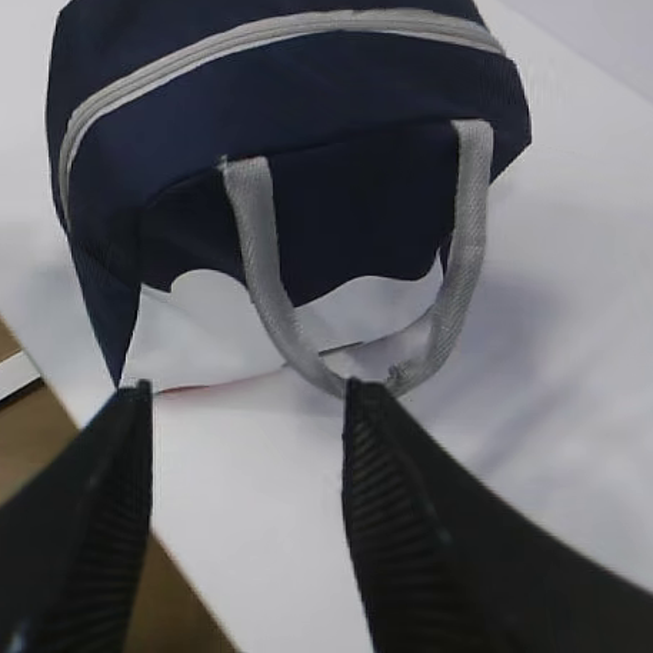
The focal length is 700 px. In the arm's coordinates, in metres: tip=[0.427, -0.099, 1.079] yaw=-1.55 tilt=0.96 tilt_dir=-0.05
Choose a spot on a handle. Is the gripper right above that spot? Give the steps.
Handle: at (462, 239)
Where the gripper would land: (180, 610)
Offset right in the picture ≈ 0.116 m
Offset up in the picture ≈ 0.136 m
Picture right, in the arm's axes = (cos(yaw), sin(yaw)) = (cos(-1.55), sin(-1.55)) = (0.021, -1.000)
Picture up, in the arm's axes = (-sin(yaw), cos(yaw)) = (1.000, 0.021)
Move = offset right * picture right + offset up * picture up = 0.116 * (0.021, -1.000) + 0.136 * (1.000, 0.021) = (0.138, -0.113) m
Goal = tip + move = (0.427, -0.099) + (0.138, -0.113) = (0.565, -0.212) m
Length of the move = sqrt(0.138^2 + (-0.113)^2) = 0.178 m
Lined up (within 0.02 m)? 0.178 >= 0.02, so no
